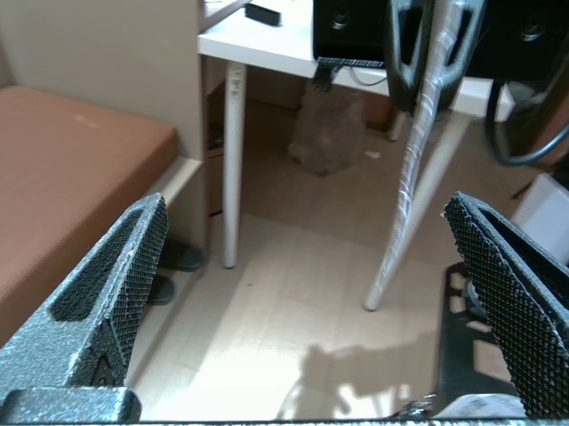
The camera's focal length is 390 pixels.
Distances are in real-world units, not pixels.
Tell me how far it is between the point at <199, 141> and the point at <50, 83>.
0.39 m
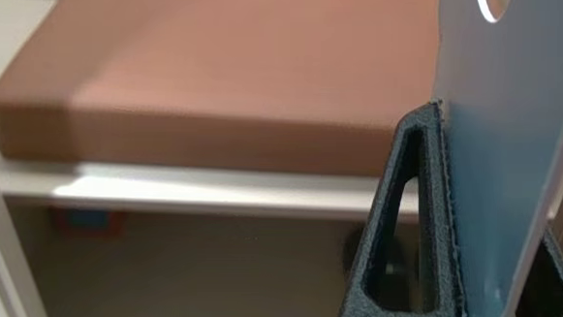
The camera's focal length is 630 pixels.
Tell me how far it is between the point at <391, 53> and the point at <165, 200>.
0.36 m
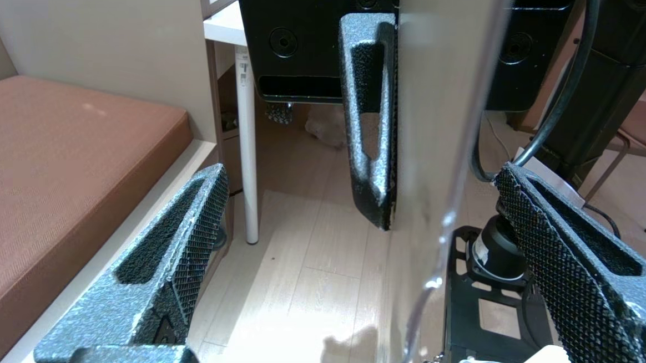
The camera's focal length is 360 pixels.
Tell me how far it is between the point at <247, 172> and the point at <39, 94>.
0.50 m
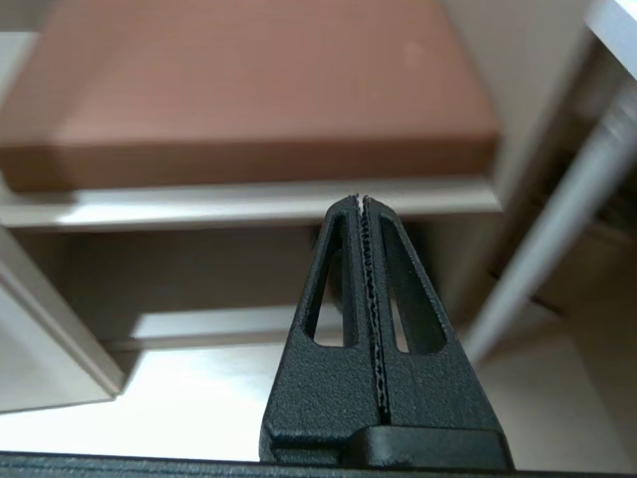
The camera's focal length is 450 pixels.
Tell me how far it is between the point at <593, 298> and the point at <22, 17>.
1.33 m
